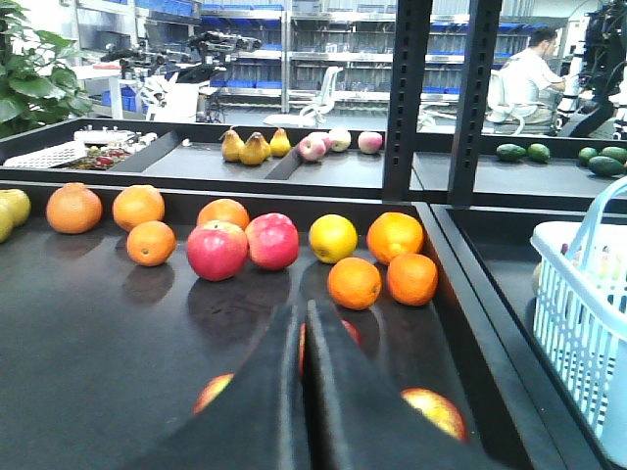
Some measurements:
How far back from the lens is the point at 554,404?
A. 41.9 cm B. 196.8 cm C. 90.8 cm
A.
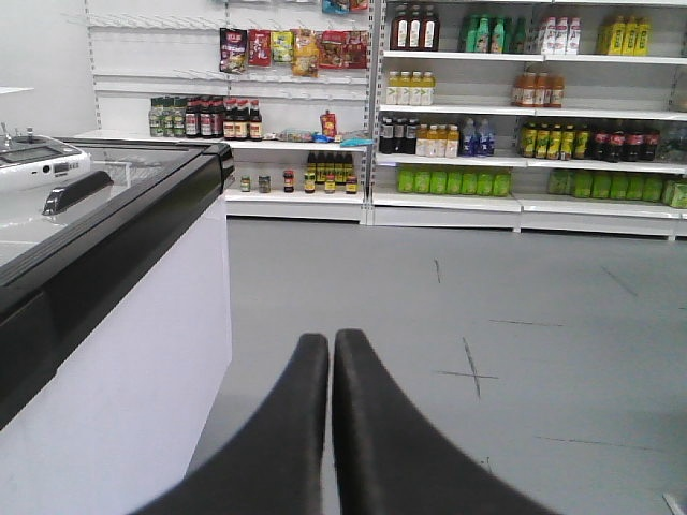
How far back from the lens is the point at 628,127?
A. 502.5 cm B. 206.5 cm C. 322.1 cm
C.
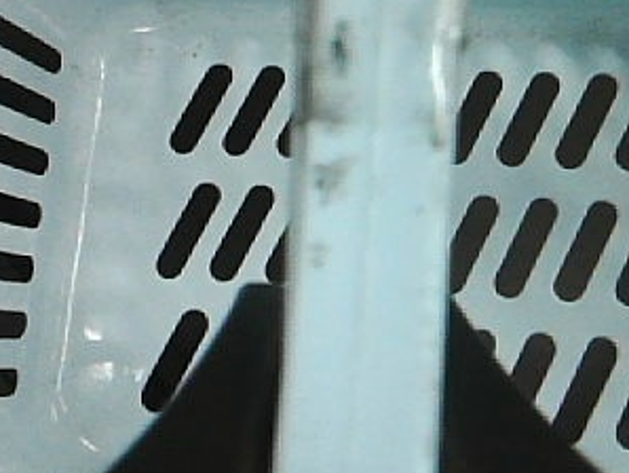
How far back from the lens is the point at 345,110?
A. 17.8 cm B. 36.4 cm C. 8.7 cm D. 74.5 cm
C.
